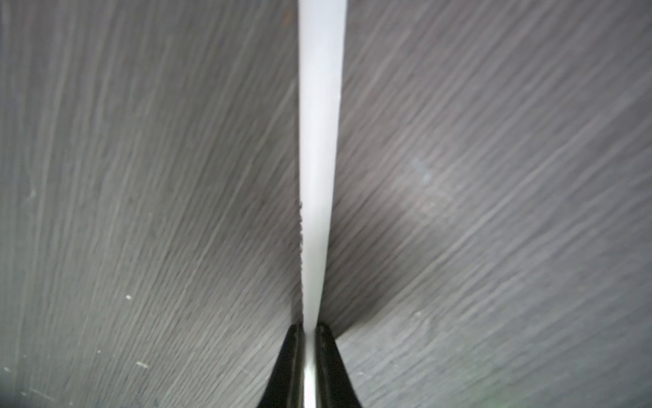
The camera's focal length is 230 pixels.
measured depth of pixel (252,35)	0.061 metres.
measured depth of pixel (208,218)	0.082 metres.
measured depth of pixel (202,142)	0.073 metres.
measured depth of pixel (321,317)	0.092 metres.
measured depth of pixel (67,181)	0.086 metres.
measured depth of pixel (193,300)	0.098 metres.
